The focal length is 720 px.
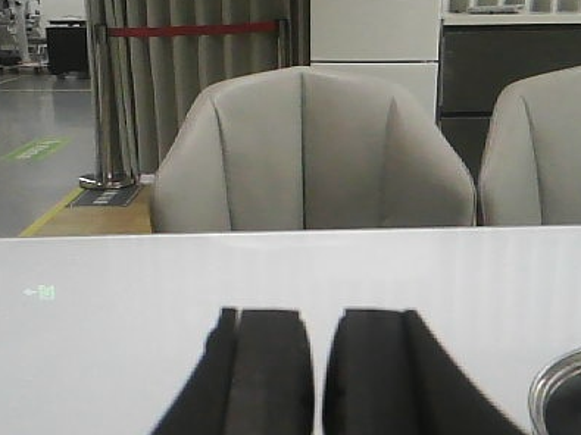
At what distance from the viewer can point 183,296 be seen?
711mm

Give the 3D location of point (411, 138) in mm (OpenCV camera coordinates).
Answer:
(191, -125, 1131)

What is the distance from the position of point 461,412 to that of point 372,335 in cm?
2.3

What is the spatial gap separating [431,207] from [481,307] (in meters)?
0.45

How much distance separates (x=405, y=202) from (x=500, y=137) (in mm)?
187

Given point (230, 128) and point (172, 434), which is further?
point (230, 128)

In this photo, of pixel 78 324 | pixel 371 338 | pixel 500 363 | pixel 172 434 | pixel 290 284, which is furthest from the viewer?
pixel 290 284

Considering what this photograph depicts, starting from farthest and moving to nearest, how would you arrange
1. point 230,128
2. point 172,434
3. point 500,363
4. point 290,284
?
point 230,128 → point 290,284 → point 500,363 → point 172,434

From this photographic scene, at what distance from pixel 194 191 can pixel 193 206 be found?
0.075ft

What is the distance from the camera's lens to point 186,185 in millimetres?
1089

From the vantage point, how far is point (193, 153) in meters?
1.11

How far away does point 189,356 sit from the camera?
594 millimetres

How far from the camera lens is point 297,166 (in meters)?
1.20

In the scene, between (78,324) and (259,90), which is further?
(259,90)

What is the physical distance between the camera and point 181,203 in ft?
3.54

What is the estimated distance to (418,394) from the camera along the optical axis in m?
0.09

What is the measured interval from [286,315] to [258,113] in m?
1.08

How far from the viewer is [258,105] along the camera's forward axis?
1175 millimetres

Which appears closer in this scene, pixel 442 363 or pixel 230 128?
pixel 442 363

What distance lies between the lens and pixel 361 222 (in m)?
1.18

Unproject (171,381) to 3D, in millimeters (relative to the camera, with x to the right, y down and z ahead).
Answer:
(-90, 124, 556)

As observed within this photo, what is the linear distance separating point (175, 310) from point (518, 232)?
0.44m

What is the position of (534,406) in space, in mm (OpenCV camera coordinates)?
(117, 91, 348)
